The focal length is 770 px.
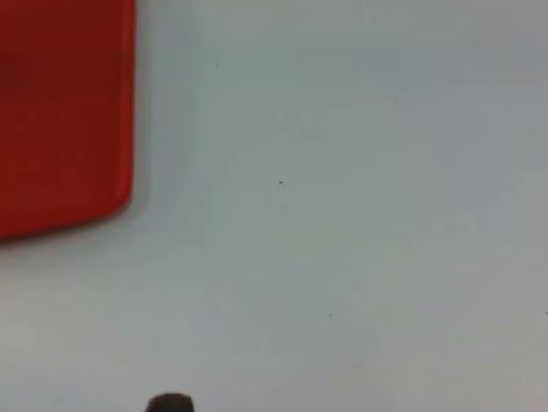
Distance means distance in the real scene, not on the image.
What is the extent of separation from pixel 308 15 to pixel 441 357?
0.335 meters

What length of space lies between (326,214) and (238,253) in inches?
2.60

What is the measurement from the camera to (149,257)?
19.20 inches

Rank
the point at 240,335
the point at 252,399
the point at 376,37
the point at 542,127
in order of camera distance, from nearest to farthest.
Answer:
1. the point at 252,399
2. the point at 240,335
3. the point at 542,127
4. the point at 376,37

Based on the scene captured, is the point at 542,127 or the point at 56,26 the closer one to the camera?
the point at 542,127

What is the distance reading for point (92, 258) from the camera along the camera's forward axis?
1.597 ft

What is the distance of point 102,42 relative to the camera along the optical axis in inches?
24.93

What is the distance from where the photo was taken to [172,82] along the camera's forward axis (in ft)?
1.983

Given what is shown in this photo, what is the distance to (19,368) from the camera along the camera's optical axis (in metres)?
0.433

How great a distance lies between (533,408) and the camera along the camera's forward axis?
0.420m

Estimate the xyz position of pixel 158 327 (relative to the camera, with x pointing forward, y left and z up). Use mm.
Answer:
(452, 68, -72)

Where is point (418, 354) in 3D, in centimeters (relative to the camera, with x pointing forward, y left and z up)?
(44.2, -8.2, -8.4)

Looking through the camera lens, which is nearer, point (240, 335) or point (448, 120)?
point (240, 335)

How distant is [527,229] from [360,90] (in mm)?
166

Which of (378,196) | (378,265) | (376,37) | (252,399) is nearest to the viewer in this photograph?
(252,399)

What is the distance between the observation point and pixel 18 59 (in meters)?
0.619

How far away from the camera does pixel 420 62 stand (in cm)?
61.7

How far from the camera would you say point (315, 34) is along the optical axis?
0.643m

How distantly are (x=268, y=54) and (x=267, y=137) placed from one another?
98 millimetres

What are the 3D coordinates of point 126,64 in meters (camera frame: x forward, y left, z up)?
(0.610, 0.116, 0.112)

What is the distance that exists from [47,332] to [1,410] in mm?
53

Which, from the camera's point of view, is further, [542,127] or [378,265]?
[542,127]

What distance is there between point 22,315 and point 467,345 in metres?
0.261
